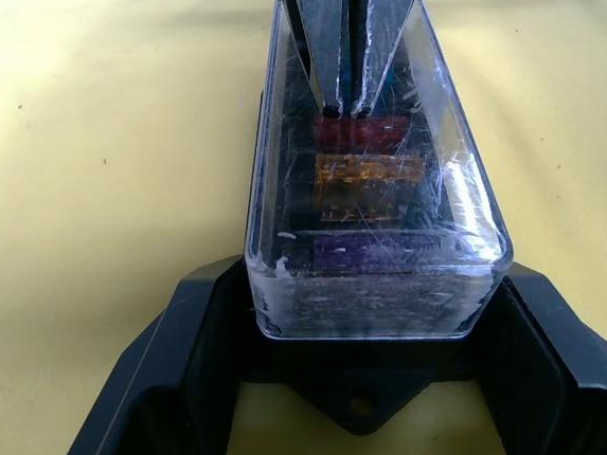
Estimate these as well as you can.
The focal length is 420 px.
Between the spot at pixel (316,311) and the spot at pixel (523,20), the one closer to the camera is the spot at pixel (316,311).
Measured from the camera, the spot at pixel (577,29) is 17.1 centimeters away.
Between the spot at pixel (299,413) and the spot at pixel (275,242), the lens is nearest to the spot at pixel (275,242).
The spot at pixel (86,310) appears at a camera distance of 9.9 centimeters.
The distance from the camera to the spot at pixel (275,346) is 7.3 centimeters.
